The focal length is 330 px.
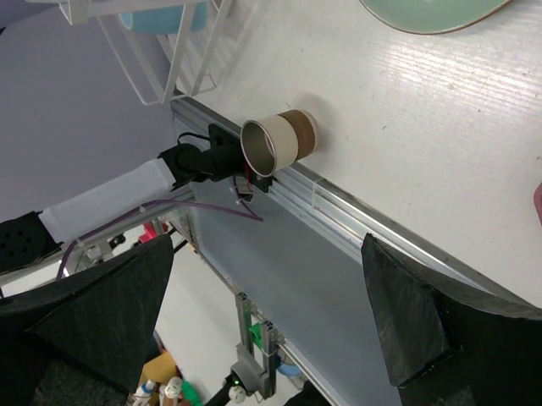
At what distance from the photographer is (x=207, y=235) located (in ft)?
3.417

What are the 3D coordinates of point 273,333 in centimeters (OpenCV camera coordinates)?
(-0.9, 35.2, 87.9)

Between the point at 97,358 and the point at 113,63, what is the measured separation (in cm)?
75.5

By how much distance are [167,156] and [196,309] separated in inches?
91.79

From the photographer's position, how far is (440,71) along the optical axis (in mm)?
299

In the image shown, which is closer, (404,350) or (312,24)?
(404,350)

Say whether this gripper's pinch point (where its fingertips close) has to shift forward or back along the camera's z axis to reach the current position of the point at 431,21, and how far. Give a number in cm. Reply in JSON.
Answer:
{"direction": "forward", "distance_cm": 12.1}

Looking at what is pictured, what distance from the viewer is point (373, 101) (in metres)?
0.368

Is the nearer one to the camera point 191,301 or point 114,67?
point 114,67

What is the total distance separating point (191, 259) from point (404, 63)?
2.952m

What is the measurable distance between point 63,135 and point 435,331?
0.811 meters

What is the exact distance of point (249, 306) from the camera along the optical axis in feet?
3.149

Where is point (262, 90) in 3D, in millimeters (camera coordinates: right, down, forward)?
(-24, -173, 522)

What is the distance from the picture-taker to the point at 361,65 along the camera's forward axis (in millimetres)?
363

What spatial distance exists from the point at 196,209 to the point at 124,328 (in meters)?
0.931

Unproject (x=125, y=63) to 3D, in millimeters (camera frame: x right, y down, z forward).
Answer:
(-299, -272, 650)

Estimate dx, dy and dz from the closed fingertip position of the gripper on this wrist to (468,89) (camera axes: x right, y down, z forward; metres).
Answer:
(0.172, -0.116, 0.137)

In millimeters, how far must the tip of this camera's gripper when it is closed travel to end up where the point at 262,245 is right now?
605

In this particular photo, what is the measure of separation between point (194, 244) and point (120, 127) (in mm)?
547

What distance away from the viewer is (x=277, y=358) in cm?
98.8

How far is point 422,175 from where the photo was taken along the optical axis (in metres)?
0.357

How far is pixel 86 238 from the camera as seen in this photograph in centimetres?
82.7

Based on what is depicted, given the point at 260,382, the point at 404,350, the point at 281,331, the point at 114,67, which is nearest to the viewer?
the point at 404,350

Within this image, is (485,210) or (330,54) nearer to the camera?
(485,210)

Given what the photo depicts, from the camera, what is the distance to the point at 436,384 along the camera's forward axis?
0.079 metres

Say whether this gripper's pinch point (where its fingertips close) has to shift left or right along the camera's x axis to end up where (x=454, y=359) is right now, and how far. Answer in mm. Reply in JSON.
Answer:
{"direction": "right", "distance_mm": 43}

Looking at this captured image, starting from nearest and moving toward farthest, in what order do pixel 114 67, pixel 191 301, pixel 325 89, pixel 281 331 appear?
1. pixel 325 89
2. pixel 114 67
3. pixel 281 331
4. pixel 191 301
